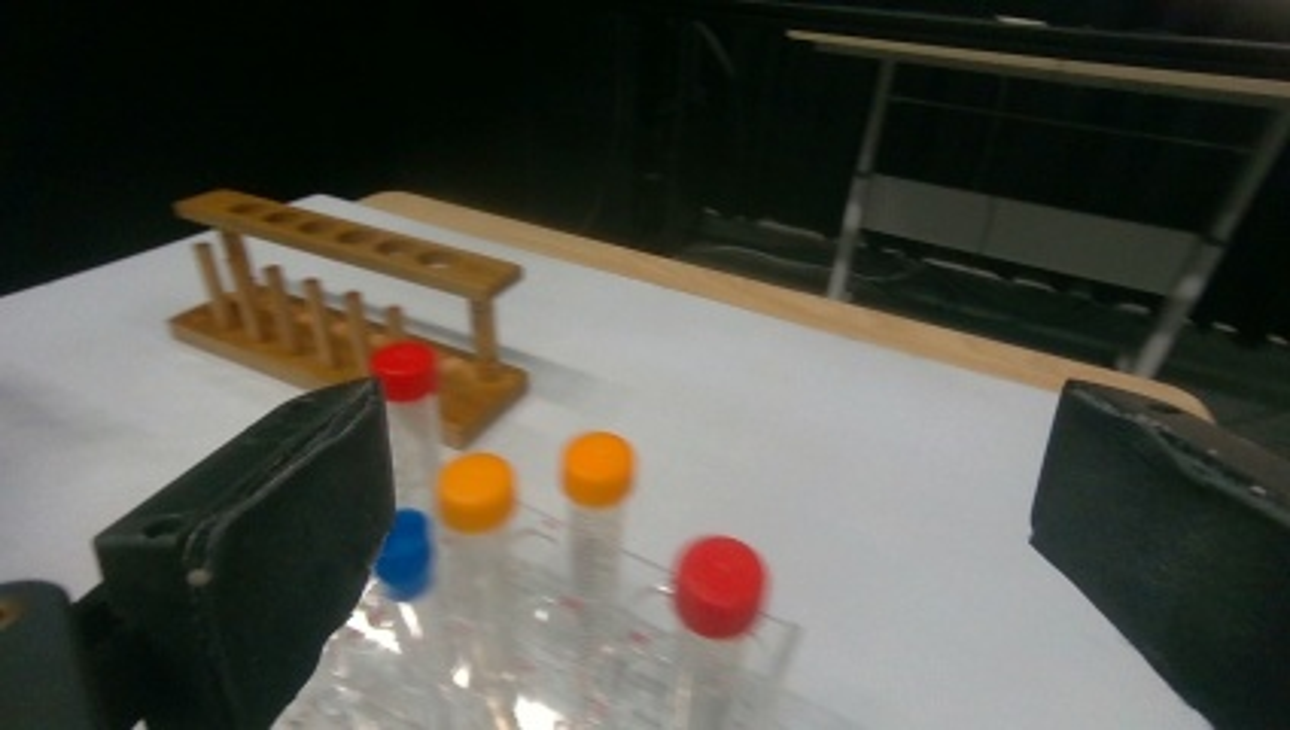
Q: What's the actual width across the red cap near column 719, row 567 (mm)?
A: Around 19 mm.
